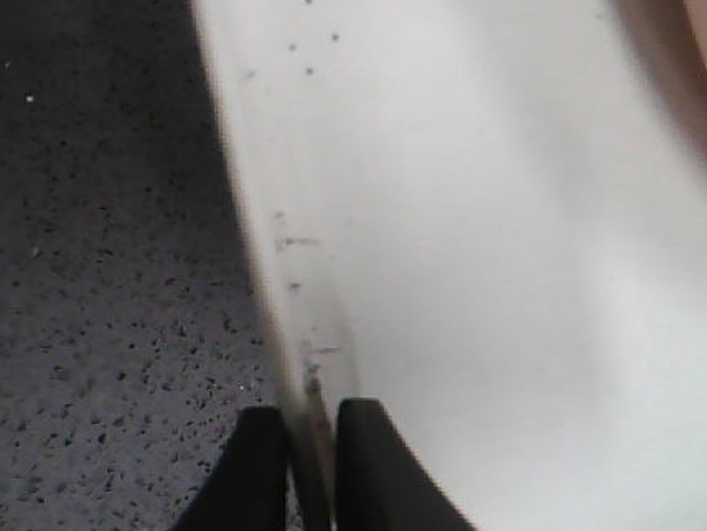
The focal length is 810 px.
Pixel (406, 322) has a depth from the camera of 13 cm.
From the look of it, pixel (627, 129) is 14 cm from the camera.
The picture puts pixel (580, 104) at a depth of 14 cm.
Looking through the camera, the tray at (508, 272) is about 14 cm away.
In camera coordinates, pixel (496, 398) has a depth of 13 cm.
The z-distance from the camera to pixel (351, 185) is 13 cm.
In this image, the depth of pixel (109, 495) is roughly 21 cm.
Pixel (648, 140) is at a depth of 14 cm.
